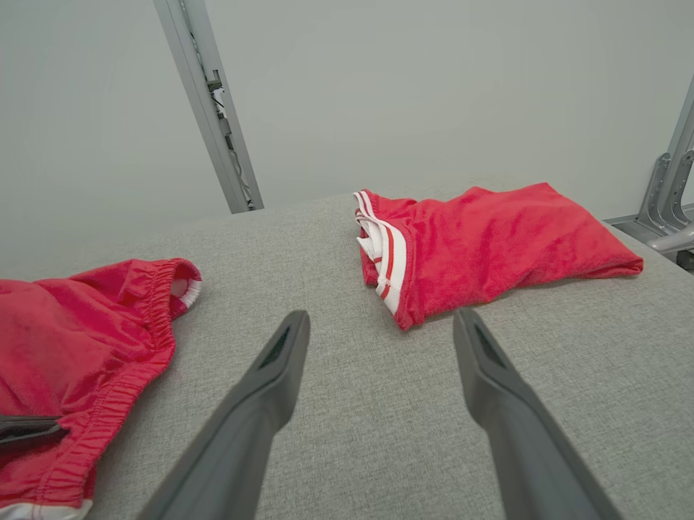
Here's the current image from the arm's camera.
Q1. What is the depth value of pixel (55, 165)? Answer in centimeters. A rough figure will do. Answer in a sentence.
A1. I'd estimate 68 centimetres.

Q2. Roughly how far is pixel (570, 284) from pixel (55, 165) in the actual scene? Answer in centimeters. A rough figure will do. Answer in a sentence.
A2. I'd say 83 centimetres.

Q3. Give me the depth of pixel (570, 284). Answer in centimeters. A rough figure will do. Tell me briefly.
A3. Estimated at 26 centimetres.

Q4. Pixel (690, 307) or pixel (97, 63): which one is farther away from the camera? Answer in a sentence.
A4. Pixel (97, 63) is the more distant one.

